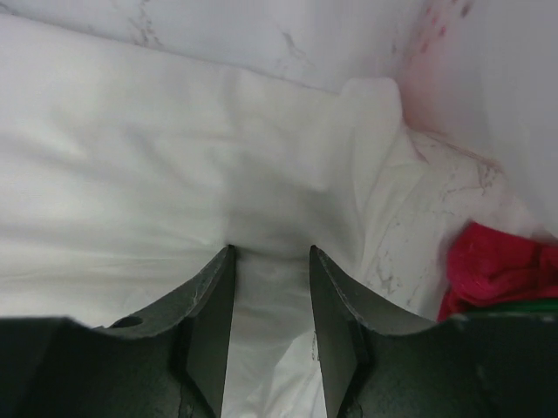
Prompt: Measure the gap from the fingertips to the cloth at (x=494, y=266). Tell me briefly.
Response: About 0.113 m from the cloth at (x=494, y=266).

